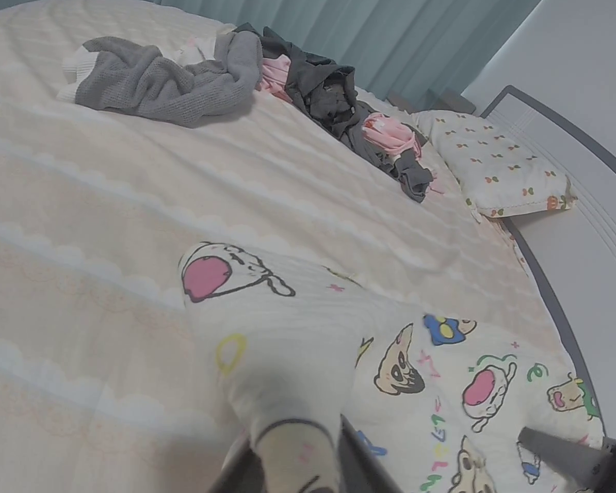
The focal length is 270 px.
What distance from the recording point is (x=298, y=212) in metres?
0.29

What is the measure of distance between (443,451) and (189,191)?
262 mm

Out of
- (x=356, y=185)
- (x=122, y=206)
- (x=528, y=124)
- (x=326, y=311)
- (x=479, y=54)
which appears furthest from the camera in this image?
(x=479, y=54)

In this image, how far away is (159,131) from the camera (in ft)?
0.86

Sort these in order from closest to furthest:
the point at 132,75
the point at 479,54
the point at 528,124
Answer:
the point at 132,75 < the point at 528,124 < the point at 479,54

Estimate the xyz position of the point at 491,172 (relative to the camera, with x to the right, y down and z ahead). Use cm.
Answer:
(56.5, -23.8, 72.4)

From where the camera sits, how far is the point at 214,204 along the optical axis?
9.22 inches

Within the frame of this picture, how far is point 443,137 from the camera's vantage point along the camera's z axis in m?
0.91

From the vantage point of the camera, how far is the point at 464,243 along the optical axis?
0.49 m

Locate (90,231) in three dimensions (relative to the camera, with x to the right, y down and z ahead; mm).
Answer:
(-159, -15, 163)

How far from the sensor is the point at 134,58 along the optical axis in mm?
264

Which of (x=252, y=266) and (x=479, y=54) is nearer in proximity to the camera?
(x=252, y=266)

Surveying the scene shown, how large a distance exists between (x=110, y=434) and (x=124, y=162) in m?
0.22

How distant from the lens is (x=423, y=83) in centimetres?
140.4

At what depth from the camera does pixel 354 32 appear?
1154mm

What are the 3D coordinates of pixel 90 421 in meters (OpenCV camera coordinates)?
(-0.113, 0.087, 0.095)

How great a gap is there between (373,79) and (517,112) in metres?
0.76

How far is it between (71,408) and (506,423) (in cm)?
27.1

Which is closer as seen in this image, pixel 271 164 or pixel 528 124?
pixel 271 164

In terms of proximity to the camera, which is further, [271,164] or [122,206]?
[271,164]

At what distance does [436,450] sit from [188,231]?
22.1 centimetres

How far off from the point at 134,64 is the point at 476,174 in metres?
0.86

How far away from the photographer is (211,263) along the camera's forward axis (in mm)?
101
